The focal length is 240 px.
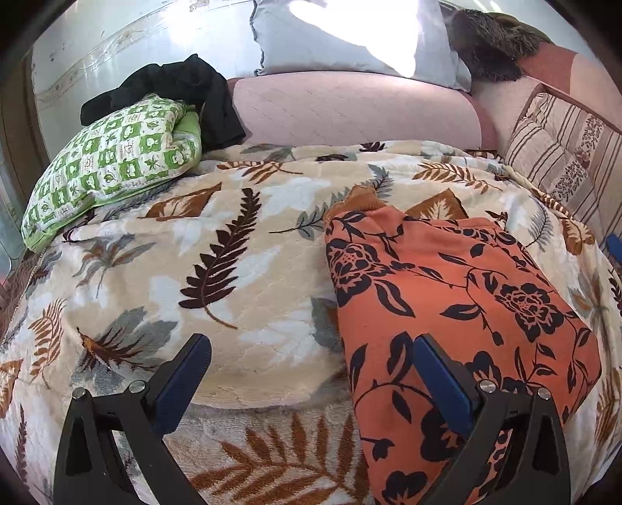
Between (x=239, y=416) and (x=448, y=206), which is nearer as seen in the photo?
(x=239, y=416)

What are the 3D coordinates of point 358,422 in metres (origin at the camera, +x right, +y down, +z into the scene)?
(0.029, 0.092, 0.117)

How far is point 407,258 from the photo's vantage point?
0.21 metres

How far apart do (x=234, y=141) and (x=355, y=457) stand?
0.54 m

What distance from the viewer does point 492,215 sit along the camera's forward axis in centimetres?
30.6

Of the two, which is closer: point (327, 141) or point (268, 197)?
point (268, 197)

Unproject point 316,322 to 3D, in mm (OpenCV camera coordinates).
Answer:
(6, 49, 204)

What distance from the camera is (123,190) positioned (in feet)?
1.08

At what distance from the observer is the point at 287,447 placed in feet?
0.42

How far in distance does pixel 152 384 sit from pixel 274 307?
154mm

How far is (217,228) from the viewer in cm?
29.3

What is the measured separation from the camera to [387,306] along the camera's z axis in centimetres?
14.0

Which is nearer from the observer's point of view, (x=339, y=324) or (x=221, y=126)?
(x=339, y=324)

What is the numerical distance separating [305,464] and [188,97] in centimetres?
66.2

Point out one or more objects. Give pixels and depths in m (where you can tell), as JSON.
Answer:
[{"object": "black garment", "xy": [187, 89], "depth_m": 0.381}, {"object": "green-and-white checked pillow", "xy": [113, 163]}, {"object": "leaf-patterned blanket", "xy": [241, 272], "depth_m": 0.247}, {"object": "pink bolster", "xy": [350, 113], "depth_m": 0.433}]

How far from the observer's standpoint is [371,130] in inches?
17.74

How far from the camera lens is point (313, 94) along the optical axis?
418mm

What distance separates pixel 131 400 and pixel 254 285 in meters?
0.18
